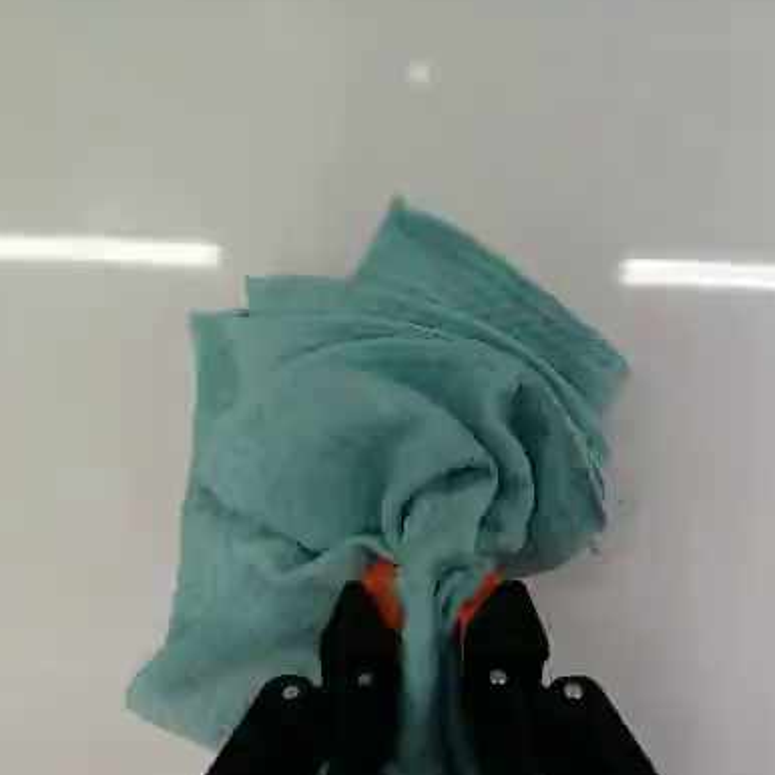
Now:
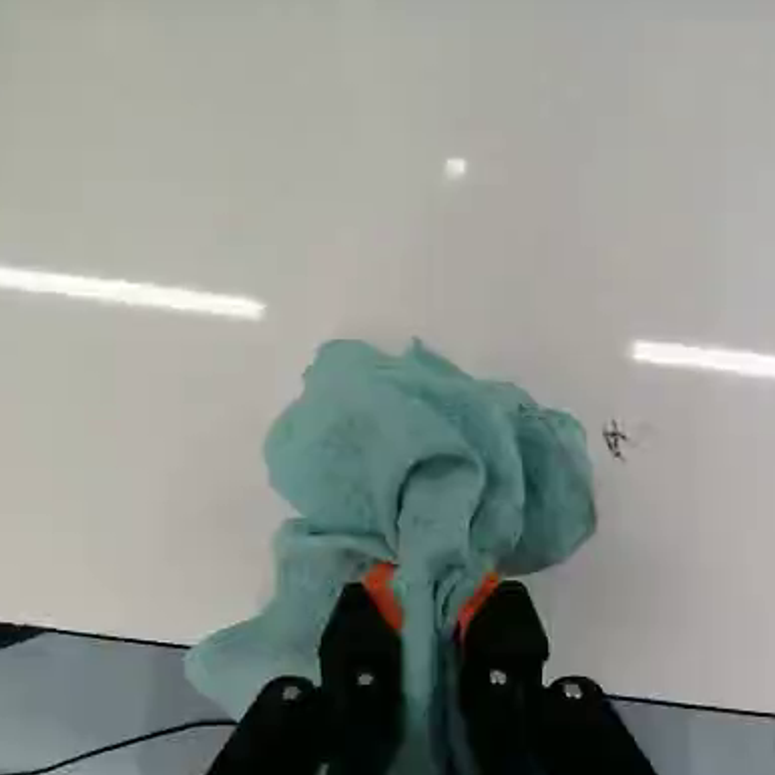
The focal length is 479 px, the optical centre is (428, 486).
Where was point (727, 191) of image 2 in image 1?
[745, 125]
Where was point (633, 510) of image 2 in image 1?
[611, 623]
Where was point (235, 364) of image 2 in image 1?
[42, 451]
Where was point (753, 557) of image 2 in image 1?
out of view
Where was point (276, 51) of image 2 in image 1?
out of view
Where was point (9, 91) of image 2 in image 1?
out of view
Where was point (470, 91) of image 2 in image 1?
out of view
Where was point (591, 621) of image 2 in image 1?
hidden
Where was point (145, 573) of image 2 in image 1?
out of view
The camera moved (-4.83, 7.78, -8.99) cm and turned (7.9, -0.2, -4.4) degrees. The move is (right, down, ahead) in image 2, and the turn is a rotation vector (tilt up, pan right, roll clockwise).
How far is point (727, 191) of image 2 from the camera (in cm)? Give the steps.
Match in image 1: (745, 125)
Lens distortion: small
Corrected for the turn = (745, 125) rotated by (-7.9, 0.2, 4.4) degrees = (743, 241)
Shift in y = 241 - 191 = 50 px
Pixels from centre = 241 - 486 = -245 px
Depth = (focal length * move down - pixels from centre * move ahead) / shift = (479 * 7.78 - (-245) * (-8.99)) / 50 = (3726.62 - 2202.55) / 50 = 1524.07 / 50 = 30.5 cm
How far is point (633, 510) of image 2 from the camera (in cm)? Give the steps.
Match in image 1: (611, 623)
Lens distortion: small
Corrected for the turn = (611, 623) rotated by (-7.9, 0.2, 4.4) degrees = (608, 713)
Shift in y = 713 - 510 = 203 px
Pixels from centre = 713 - 486 = 227 px
Depth = (focal length * move down - pixels from centre * move ahead) / shift = (479 * 7.78 - 227 * (-8.99)) / 203 = (3726.62 - (-2040.73)) / 203 = 5767.35 / 203 = 28.4 cm
